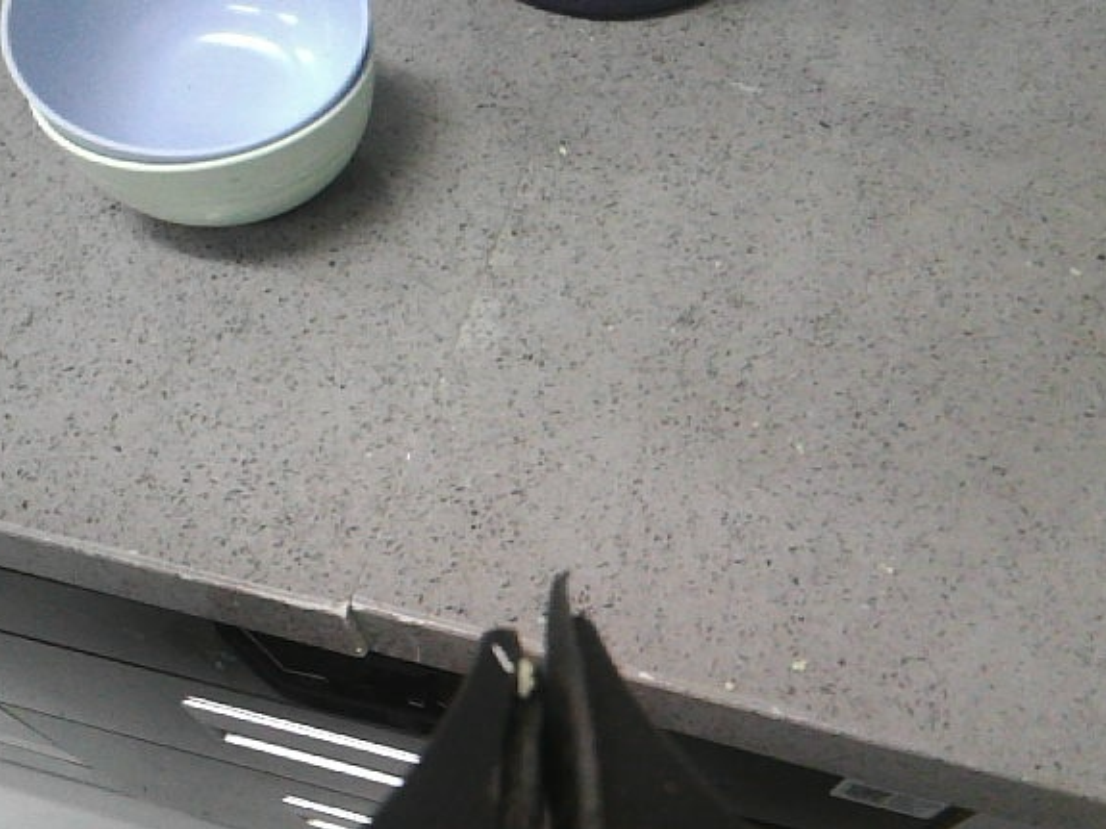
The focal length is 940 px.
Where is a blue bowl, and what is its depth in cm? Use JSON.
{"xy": [154, 81], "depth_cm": 41.2}
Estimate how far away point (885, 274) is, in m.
0.369
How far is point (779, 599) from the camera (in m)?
0.296
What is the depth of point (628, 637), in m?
0.291
